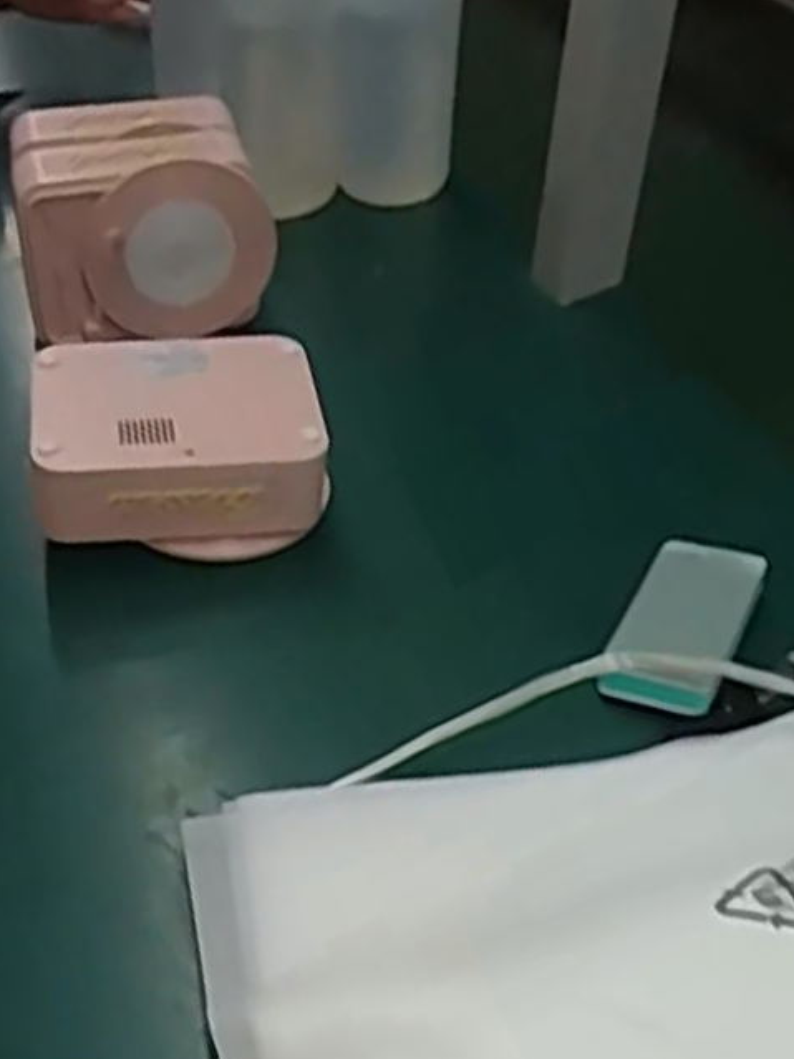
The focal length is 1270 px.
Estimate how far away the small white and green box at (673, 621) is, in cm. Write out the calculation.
Edges: (714, 547), (647, 708)
Real size ≈ 6.9 cm
Size in the image = √((714 - 647)² + (708 - 547)²) = 174 px
Depth = focal length × real size / size in the image = 1270 × 6.9 / 174 = 50.4 cm
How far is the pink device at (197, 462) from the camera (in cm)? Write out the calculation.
Edges: (28, 447), (329, 447)
Real size ≈ 13.9 cm
Size in the image = 329 - 28 = 301 px
Depth = focal length × real size / size in the image = 1270 × 13.9 / 301 = 58.6 cm
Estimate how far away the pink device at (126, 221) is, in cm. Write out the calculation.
Edges: (15, 221), (275, 223)
Real size ≈ 14.5 cm
Size in the image = √((275 - 15)² + (223 - 221)²) = 260 px
Depth = focal length × real size / size in the image = 1270 × 14.5 / 260 = 70.8 cm
